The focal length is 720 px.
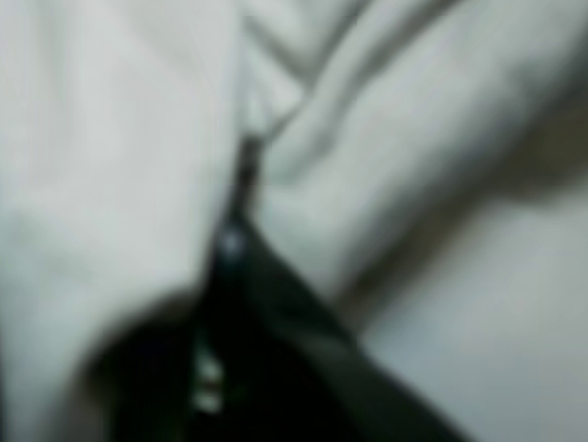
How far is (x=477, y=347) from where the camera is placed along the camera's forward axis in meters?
0.18

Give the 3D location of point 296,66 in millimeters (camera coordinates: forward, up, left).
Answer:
(124, 26, 0)

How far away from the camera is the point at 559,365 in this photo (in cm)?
18.6

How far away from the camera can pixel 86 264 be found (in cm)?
8.5

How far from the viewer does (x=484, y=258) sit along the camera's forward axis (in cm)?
18.3

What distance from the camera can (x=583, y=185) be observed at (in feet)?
0.65

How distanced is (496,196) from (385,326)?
1.68 inches

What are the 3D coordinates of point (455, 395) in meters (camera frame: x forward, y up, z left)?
(0.174, -0.039, -0.035)

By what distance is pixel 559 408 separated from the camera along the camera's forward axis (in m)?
0.18

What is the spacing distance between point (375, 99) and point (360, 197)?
1.8 centimetres

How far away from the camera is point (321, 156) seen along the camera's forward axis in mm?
129

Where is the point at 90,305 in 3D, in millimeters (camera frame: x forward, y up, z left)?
(84, -10, 24)

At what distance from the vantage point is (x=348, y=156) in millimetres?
130

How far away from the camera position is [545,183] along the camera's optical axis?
0.19 m
